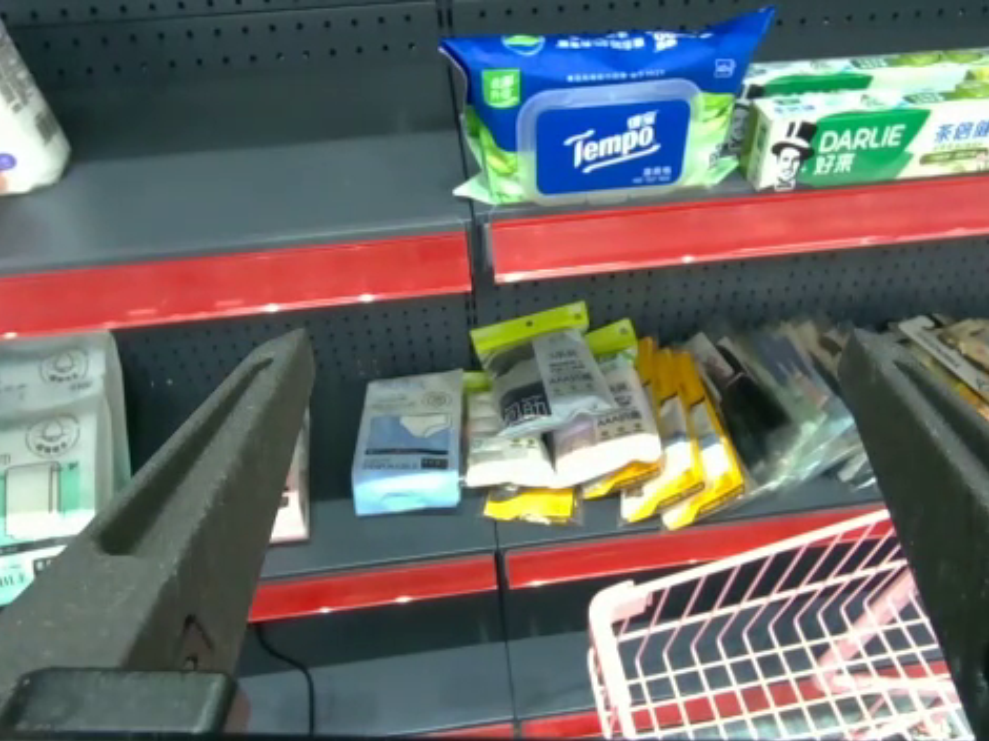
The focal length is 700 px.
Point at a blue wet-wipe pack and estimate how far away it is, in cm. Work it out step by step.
Position in the image: (598, 108)
Endpoints: (464, 125), (735, 100)
Apparent size = sqrt((735 - 464)**2 + (125 - 100)**2) = 272 px
Real size ~ 16.6 cm
Distance from the camera = focal length * real size / apparent size = 700 * 16.6 / 272 = 42.7 cm
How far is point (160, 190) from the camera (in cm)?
49.8
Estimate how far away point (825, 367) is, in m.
0.837
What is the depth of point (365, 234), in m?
0.449
